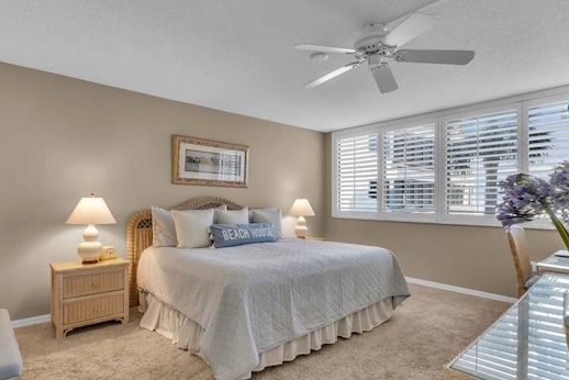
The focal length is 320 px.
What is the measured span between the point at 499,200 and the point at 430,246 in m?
1.05

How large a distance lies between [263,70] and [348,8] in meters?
1.16

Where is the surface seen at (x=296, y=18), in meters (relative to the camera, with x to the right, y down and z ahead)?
(0.07, -1.18, 2.21)

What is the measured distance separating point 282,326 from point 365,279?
3.47 feet

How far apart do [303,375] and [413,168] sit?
352cm

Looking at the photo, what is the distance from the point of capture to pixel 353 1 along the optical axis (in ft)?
6.68

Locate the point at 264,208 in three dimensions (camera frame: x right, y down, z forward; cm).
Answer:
(-32, 28, 483)

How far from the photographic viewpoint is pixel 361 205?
5396 mm

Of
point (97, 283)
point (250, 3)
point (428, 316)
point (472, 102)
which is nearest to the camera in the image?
point (250, 3)

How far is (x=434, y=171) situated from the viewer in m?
4.55

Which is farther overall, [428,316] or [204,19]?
[428,316]

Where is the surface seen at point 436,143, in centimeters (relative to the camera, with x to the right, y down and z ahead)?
(212, -65, 453)

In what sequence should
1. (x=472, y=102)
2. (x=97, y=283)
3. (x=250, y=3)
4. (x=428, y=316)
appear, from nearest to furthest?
(x=250, y=3) → (x=97, y=283) → (x=428, y=316) → (x=472, y=102)

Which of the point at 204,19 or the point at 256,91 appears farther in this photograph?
the point at 256,91

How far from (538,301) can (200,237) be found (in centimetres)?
284

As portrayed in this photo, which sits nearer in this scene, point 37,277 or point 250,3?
point 250,3

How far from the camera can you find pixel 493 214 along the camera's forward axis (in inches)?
155

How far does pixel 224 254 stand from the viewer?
9.69 ft

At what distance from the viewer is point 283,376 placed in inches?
84.9

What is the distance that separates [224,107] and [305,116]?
1248mm

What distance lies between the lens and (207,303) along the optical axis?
88.3 inches

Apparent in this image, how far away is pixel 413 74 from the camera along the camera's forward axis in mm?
3207

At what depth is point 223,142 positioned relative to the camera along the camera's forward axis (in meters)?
4.40
